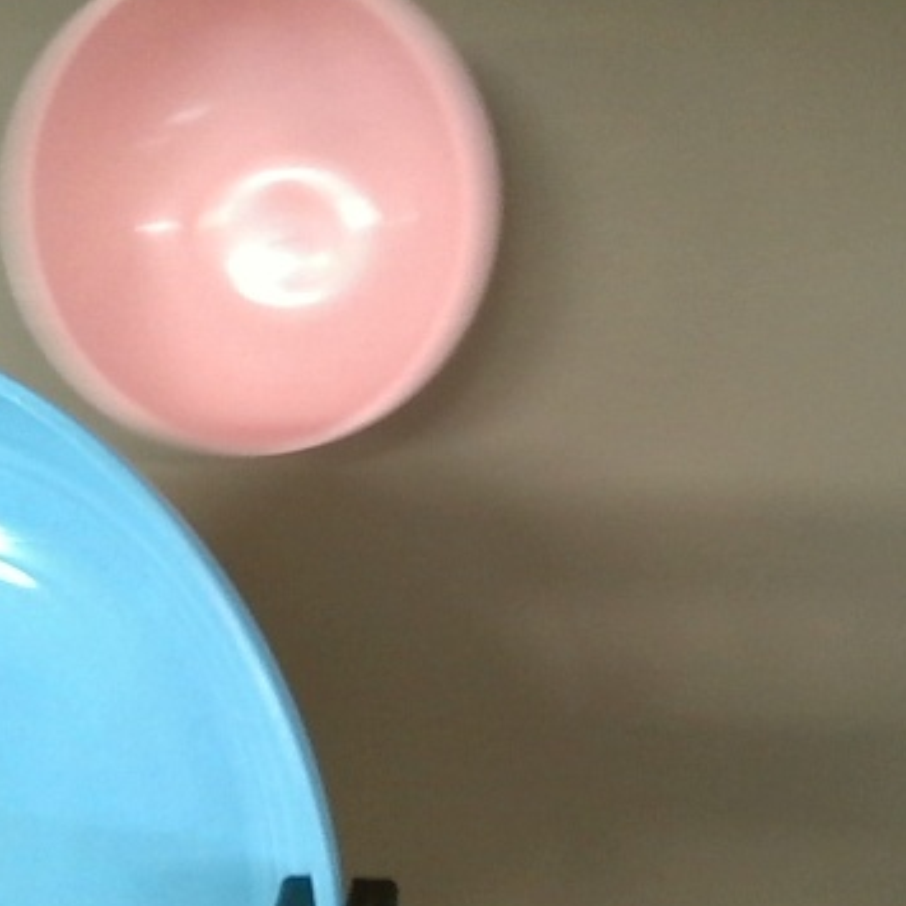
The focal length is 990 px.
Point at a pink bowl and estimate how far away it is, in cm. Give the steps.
Pixel: (253, 169)
Endpoints: (1, 209), (497, 209)
Span in the image = 497 - 1 = 496 px
Physical span ≈ 14.2 cm
Depth = focal length * physical span / span in the image = 990 * 14.2 / 496 = 28.3 cm
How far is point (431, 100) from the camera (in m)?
0.27
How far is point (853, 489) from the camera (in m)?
0.32
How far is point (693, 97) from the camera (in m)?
0.31
